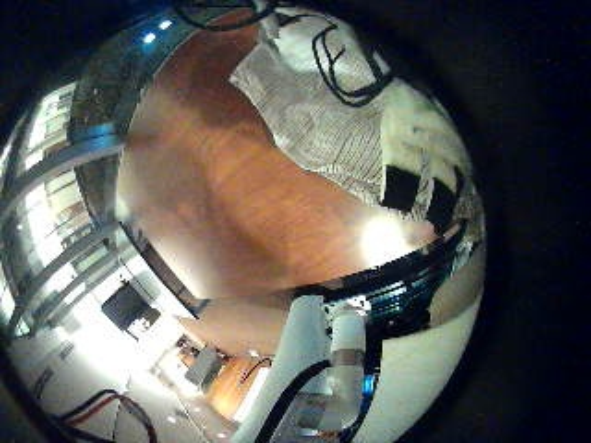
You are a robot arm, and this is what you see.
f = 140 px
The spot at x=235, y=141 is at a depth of 7.4 inches.
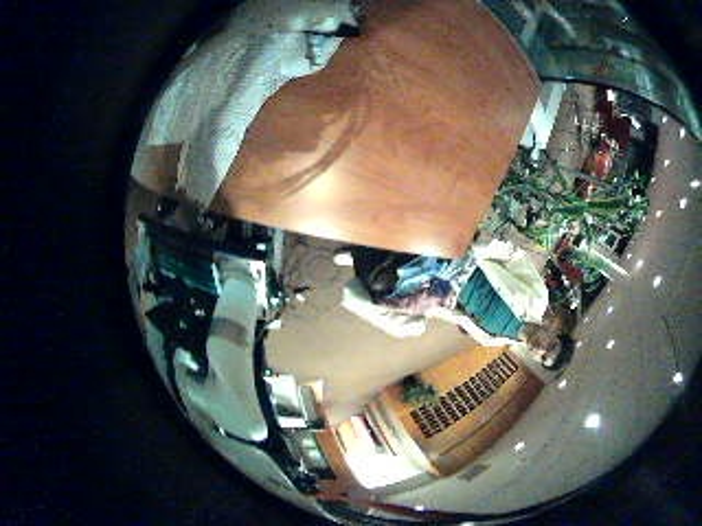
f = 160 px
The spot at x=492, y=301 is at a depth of 29.8 inches.
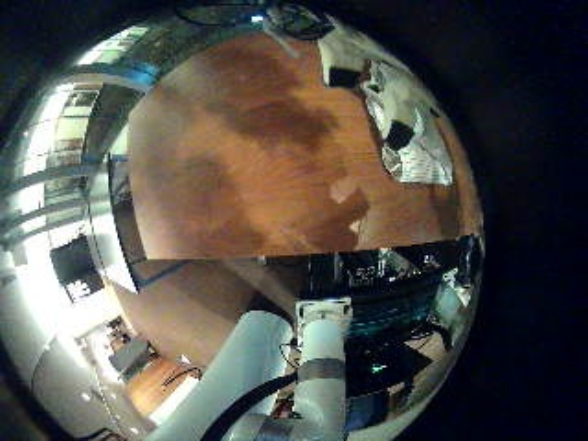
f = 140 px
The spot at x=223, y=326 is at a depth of 60.0 inches.
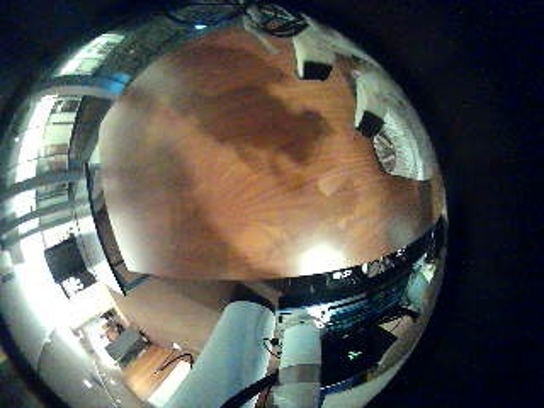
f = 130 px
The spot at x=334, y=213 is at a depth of 5.2 inches.
